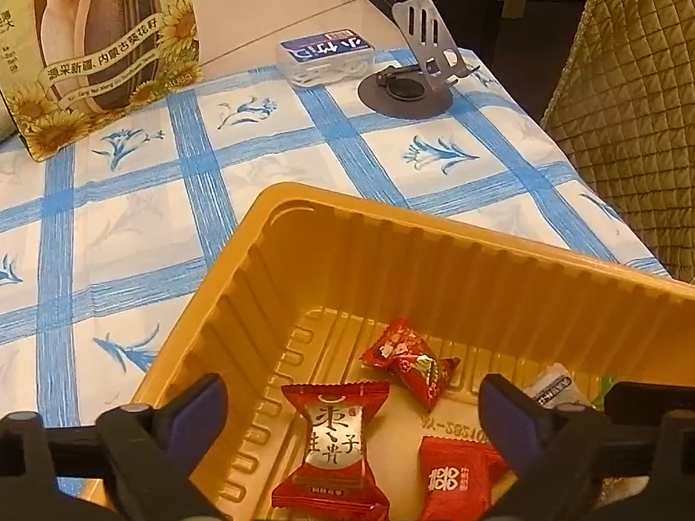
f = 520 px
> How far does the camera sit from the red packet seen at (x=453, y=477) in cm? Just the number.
20.7
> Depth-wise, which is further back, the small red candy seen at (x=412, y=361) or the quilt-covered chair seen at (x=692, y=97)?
quilt-covered chair
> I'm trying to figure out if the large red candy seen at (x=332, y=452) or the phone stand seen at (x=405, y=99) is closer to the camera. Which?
large red candy
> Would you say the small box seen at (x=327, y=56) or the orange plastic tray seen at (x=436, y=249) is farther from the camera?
small box
